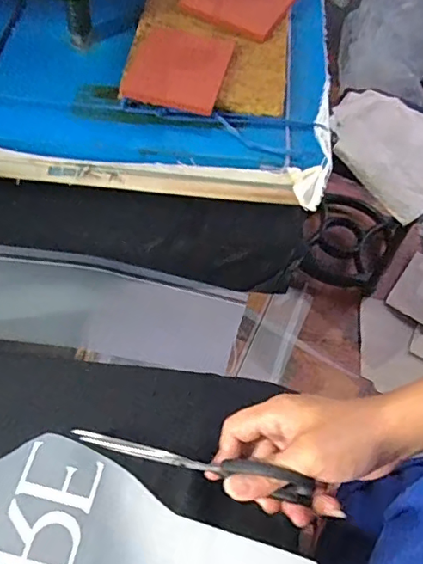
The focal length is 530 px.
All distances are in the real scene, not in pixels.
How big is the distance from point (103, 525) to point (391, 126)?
111.7 cm

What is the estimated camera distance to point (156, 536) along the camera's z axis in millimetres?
390

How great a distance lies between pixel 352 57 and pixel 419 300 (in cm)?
101.0

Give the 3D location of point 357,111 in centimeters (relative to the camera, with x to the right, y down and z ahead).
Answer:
(34.7, -40.7, 124.7)

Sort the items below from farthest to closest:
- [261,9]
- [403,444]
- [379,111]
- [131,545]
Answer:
[379,111]
[261,9]
[131,545]
[403,444]

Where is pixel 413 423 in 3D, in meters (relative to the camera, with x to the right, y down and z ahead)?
(0.133, 0.093, 0.353)

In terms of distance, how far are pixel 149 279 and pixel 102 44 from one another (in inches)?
10.01

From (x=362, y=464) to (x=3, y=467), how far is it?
10.55 inches

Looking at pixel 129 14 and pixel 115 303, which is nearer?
pixel 129 14

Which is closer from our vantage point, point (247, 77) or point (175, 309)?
point (247, 77)

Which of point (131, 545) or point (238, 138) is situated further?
point (238, 138)

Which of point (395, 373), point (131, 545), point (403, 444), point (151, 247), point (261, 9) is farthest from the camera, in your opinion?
point (395, 373)

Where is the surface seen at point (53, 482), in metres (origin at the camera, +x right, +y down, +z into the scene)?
(-0.122, 0.154, 0.410)

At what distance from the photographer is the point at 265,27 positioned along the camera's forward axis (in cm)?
48.1

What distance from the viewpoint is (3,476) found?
16.07 inches

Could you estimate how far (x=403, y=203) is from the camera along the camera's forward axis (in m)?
1.161

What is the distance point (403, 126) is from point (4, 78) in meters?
1.031

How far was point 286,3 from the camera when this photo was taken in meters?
0.498

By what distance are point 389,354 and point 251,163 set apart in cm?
120.3

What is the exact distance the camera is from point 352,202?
1698 millimetres

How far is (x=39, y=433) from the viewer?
0.427 m

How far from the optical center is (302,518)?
15.18 inches

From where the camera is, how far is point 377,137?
1216 mm
